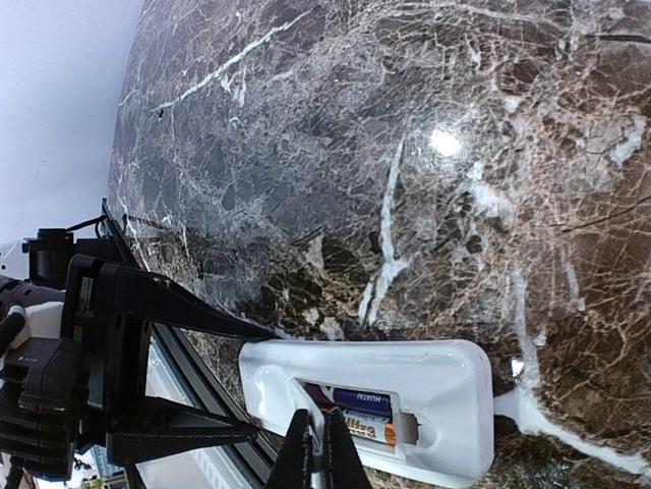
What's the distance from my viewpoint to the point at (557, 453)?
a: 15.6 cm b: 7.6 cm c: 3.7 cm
b
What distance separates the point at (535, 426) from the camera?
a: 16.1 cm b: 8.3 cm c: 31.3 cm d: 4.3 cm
b
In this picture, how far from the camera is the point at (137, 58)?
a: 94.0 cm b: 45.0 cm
b
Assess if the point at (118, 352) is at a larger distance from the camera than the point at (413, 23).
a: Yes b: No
a
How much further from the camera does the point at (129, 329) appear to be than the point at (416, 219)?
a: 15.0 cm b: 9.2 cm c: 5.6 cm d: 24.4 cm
c
